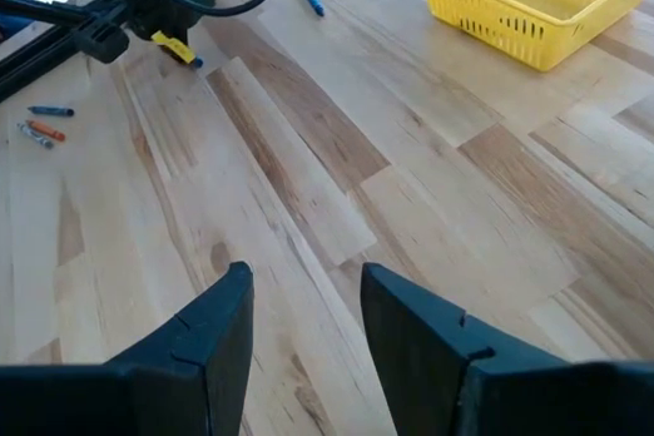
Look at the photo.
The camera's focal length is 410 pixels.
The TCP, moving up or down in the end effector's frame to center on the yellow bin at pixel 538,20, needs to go 8.0 centimeters up.
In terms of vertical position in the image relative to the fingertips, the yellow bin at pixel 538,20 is further up.
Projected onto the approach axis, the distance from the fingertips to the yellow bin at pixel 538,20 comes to 20.5 centimeters.
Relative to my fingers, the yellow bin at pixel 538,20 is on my right.
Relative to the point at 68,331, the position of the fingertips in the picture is higher.
